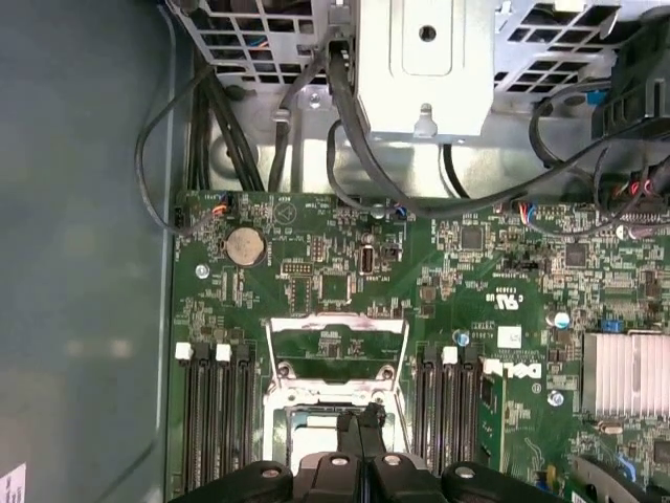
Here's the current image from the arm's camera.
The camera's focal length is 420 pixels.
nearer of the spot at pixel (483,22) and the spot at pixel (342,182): spot at pixel (483,22)
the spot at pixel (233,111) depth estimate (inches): 9.8
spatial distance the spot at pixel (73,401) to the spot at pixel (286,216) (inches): 5.1
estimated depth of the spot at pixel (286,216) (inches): 9.0
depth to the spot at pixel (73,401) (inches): 5.8
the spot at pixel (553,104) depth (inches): 9.7
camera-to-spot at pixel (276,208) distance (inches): 9.0
